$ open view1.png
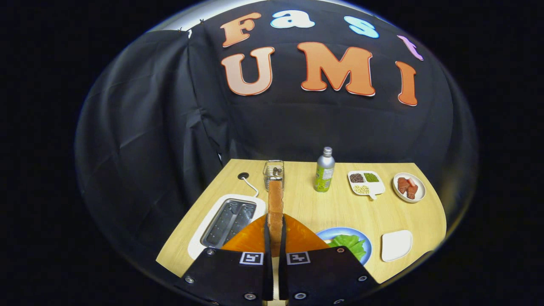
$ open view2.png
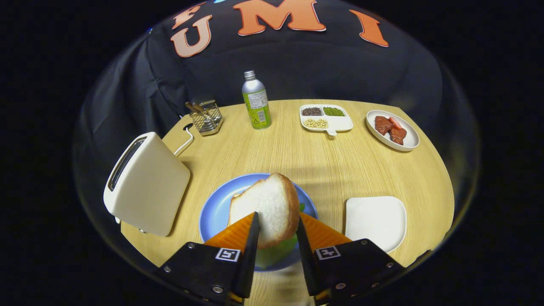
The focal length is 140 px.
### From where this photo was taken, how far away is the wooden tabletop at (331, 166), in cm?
29.5

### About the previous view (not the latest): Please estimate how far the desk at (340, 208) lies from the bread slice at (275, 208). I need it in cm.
40.1

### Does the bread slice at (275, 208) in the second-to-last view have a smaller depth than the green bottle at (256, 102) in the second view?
Yes.

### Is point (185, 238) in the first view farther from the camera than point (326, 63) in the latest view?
No.

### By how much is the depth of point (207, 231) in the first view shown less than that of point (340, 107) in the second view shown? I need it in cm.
22.5

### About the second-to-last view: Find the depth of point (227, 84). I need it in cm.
66.5

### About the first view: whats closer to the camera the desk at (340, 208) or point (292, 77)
desk at (340, 208)

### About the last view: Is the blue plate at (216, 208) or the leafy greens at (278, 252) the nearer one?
leafy greens

